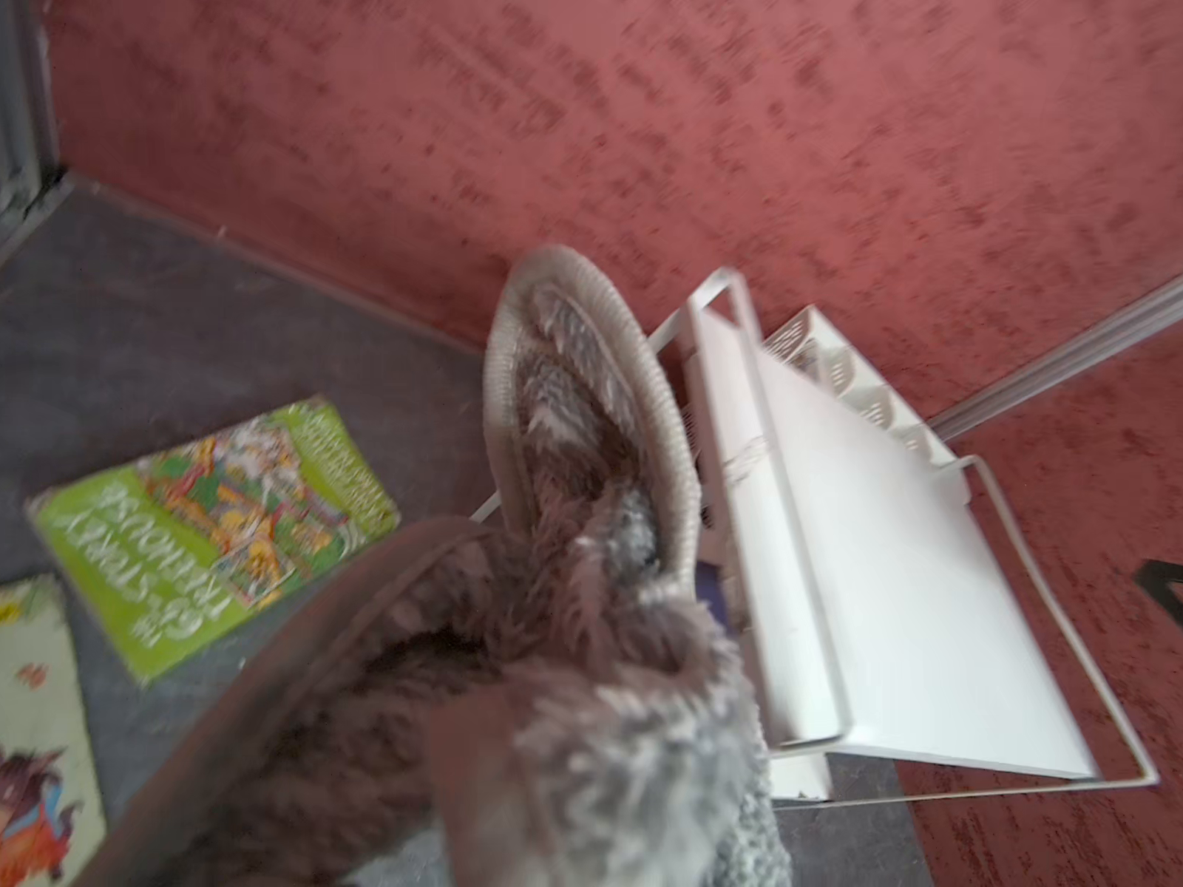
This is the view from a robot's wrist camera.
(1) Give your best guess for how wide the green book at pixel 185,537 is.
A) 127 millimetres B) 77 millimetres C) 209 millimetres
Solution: A
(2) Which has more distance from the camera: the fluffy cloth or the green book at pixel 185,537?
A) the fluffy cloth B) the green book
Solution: B
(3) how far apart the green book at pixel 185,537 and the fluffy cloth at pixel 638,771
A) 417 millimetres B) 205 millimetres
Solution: A
